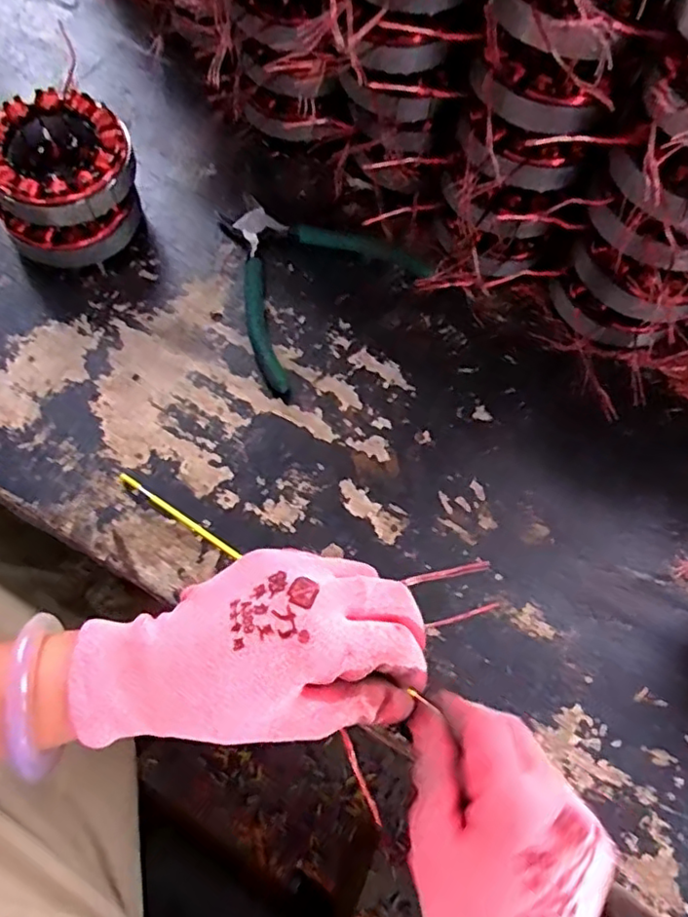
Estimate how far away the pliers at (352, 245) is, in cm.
41.0
